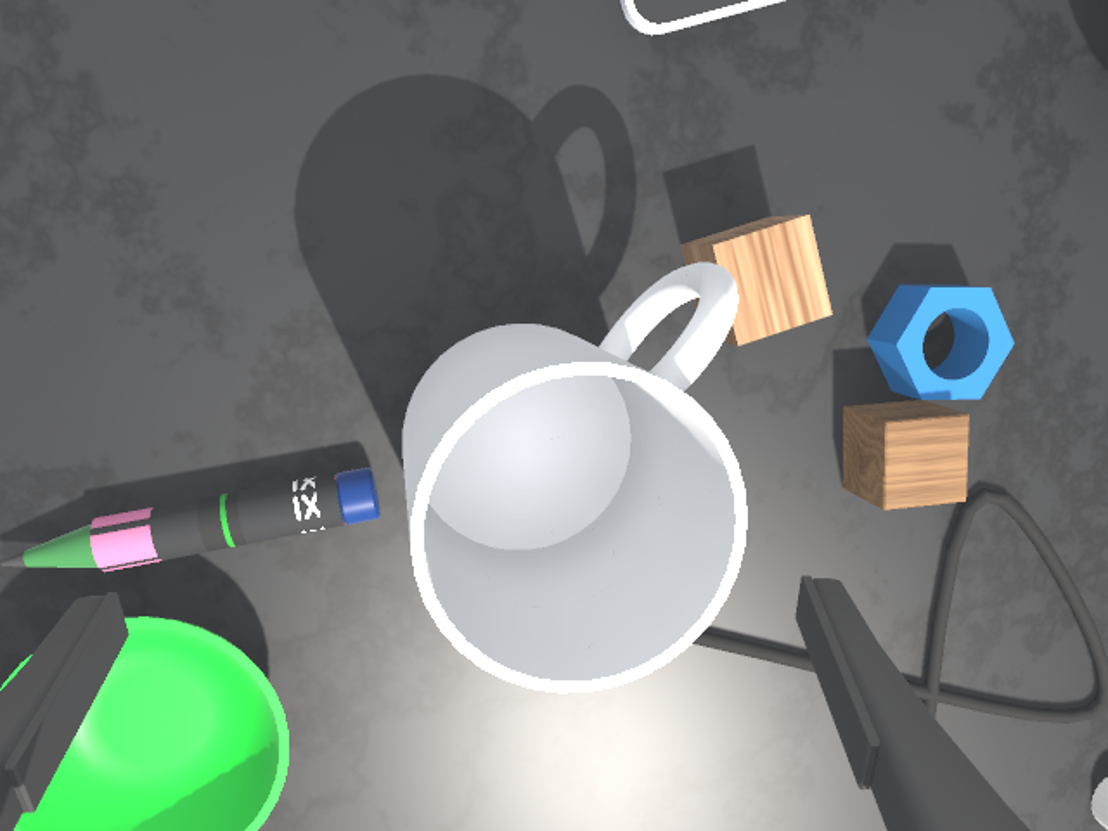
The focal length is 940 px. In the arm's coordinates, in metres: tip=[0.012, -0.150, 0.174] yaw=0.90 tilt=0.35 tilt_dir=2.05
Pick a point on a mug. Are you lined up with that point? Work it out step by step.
Mug: pixel (575, 494)
Where the gripper would land: (415, 384)
Offset right in the picture ≈ 0.054 m
Offset up in the picture ≈ -0.040 m
Picture right, in the arm's axes = (cos(yaw), sin(yaw)) = (cos(0.90), sin(0.90)) = (0.622, 0.783)
Picture up, in the arm's axes = (-sin(yaw), cos(yaw)) = (-0.783, 0.622)
Move = offset right * picture right + offset up * picture up = 0.054 * (0.622, 0.783) + (-0.040) * (-0.783, 0.622) = (0.065, 0.017) m
New position = tip + move = (0.012, -0.150) + (0.065, 0.017) = (0.077, -0.133) m
Distance to move = sqrt(0.065^2 + 0.017^2) = 0.067 m
Lined up (within 0.02 m)? 0.067 >= 0.02, so no
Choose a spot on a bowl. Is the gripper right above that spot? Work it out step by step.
Bowl: pixel (172, 741)
Where the gripper would land: (415, 384)
Offset right in the picture ≈ -0.085 m
Offset up in the picture ≈ -0.118 m
Picture right, in the arm's axes = (cos(yaw), sin(yaw)) = (cos(0.90), sin(0.90)) = (0.622, 0.783)
Picture up, in the arm's axes = (-sin(yaw), cos(yaw)) = (-0.783, 0.622)
Move = offset right * picture right + offset up * picture up = -0.085 * (0.622, 0.783) + (-0.118) * (-0.783, 0.622) = (0.040, -0.140) m
New position = tip + move = (0.012, -0.150) + (0.040, -0.140) = (0.052, -0.290) m
Distance to move = sqrt(0.040^2 + (-0.140)^2) = 0.146 m
Lined up (within 0.02 m)? 0.146 >= 0.02, so no
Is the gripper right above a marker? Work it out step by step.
Marker: pixel (212, 523)
Where the gripper would land: (415, 384)
Offset right in the picture ≈ -0.065 m
Offset up in the picture ≈ -0.039 m
Picture right, in the arm's axes = (cos(yaw), sin(yaw)) = (cos(0.90), sin(0.90)) = (0.622, 0.783)
Picture up, in the arm's axes = (-sin(yaw), cos(yaw)) = (-0.783, 0.622)
Move = offset right * picture right + offset up * picture up = -0.065 * (0.622, 0.783) + (-0.039) * (-0.783, 0.622) = (-0.010, -0.075) m
New position = tip + move = (0.012, -0.150) + (-0.010, -0.075) = (0.002, -0.225) m
Distance to move = sqrt((-0.010)^2 + (-0.075)^2) = 0.076 m
Lined up (within 0.02 m)? 0.076 >= 0.02, so no
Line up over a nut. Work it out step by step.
Nut: pixel (966, 352)
Where the gripper would land: (415, 384)
Offset right in the picture ≈ 0.195 m
Offset up in the picture ≈ 0.005 m
Picture right, in the arm's axes = (cos(yaw), sin(yaw)) = (cos(0.90), sin(0.90)) = (0.622, 0.783)
Picture up, in the arm's axes = (-sin(yaw), cos(yaw)) = (-0.783, 0.622)
Move = offset right * picture right + offset up * picture up = 0.195 * (0.622, 0.783) + 0.005 * (-0.783, 0.622) = (0.117, 0.156) m
New position = tip + move = (0.012, -0.150) + (0.117, 0.156) = (0.129, 0.006) m
Distance to move = sqrt(0.117^2 + 0.156^2) = 0.195 m
Lined up before the move (within 0.02 m)? 0.195 >= 0.02, so no
